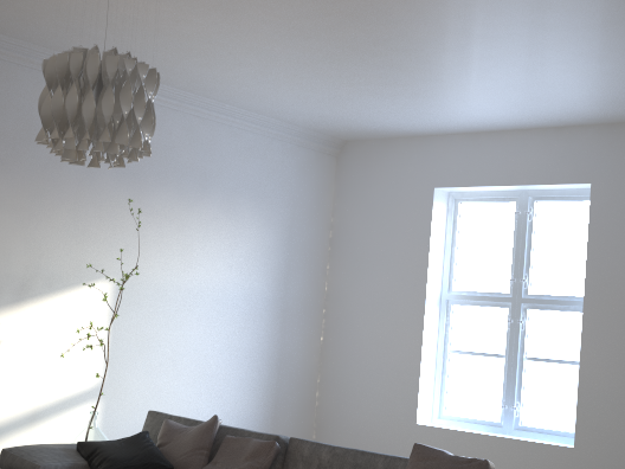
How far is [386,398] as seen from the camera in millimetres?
7740

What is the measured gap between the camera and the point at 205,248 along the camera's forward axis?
7204mm

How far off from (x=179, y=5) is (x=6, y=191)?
1680 millimetres

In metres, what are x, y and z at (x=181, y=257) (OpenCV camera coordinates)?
(-0.88, 0.16, 7.03)

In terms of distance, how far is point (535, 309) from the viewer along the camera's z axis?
24.1 feet

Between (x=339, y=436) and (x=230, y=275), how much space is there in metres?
1.58

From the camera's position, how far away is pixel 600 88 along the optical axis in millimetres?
6008

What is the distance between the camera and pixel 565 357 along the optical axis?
282 inches

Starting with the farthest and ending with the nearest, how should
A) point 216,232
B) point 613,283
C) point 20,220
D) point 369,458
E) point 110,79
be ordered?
point 216,232 > point 613,283 > point 20,220 > point 369,458 > point 110,79

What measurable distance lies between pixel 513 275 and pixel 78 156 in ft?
15.8

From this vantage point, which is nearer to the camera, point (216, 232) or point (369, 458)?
point (369, 458)

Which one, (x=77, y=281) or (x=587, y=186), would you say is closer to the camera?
(x=77, y=281)

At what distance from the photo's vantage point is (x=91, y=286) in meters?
6.18

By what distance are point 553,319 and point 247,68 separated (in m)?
2.78

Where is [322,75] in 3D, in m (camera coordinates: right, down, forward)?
(0.06, -0.94, 6.20)

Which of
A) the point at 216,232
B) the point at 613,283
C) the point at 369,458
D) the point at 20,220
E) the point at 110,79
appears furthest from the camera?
the point at 216,232

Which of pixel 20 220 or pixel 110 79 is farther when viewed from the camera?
pixel 20 220

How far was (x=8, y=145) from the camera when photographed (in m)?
5.97

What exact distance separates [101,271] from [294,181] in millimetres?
1955

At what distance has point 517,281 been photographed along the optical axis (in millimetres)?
7417

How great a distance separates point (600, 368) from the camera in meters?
6.74

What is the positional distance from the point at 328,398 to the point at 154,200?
2.25m

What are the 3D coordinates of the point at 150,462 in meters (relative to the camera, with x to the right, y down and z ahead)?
(-0.83, 1.16, 5.31)
